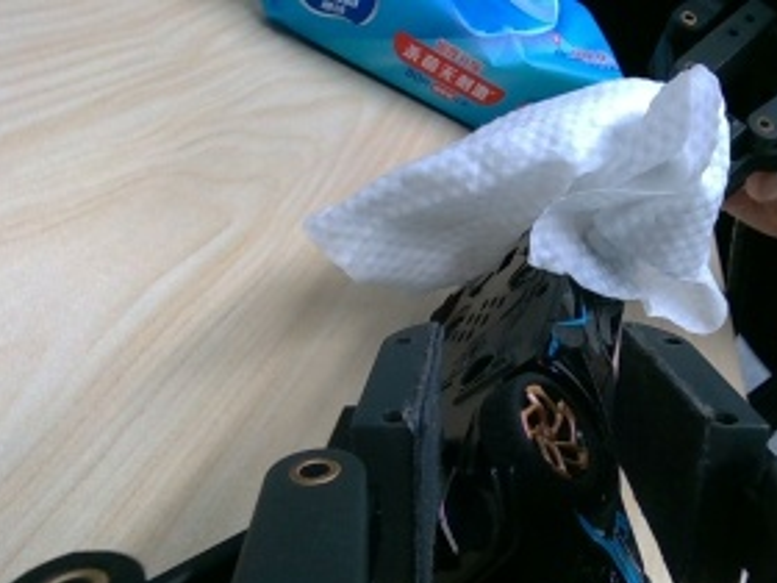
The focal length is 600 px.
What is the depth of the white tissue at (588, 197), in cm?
13.6
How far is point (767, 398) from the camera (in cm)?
127.8
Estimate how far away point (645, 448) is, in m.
0.089
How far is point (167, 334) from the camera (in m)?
0.154
